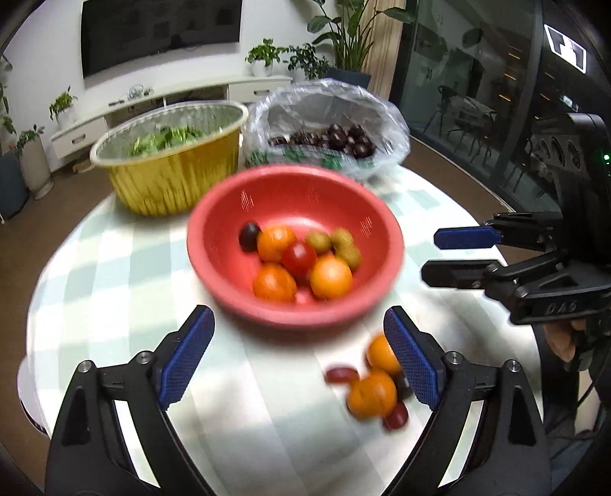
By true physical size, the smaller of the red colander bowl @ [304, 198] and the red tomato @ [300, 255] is the red tomato.
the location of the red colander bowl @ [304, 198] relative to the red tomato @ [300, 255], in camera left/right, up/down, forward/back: 6 mm to the right, 66 mm up and 81 mm forward
